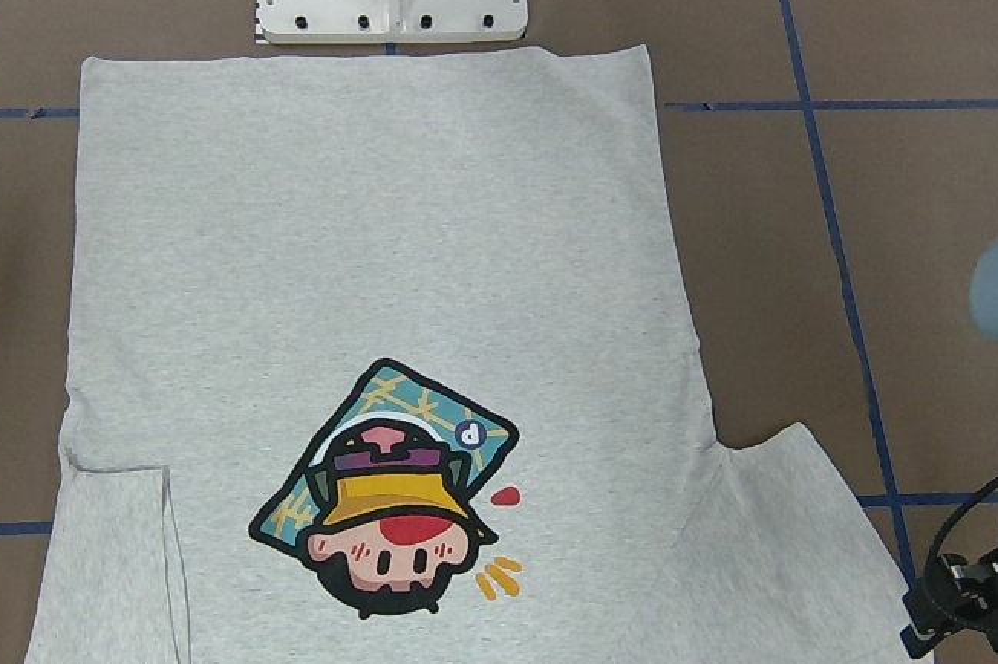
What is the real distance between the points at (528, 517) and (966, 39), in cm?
68.4
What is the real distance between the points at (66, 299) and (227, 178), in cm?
18.0
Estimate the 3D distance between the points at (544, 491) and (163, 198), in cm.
42.8
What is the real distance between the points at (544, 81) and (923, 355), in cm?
42.7
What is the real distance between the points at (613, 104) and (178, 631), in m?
0.613
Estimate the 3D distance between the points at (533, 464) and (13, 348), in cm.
44.3
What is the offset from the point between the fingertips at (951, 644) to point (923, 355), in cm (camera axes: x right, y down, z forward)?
4.8, -21.1, 15.8
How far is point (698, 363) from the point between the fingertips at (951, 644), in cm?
29.1
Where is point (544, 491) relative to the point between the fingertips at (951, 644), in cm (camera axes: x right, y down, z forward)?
-28.7, -10.1, 8.7
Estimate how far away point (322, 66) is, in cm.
101.3
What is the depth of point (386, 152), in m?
0.972
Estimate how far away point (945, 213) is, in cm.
97.6
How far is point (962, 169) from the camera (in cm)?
100.7
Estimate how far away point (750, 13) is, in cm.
107.1
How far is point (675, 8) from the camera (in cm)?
106.9
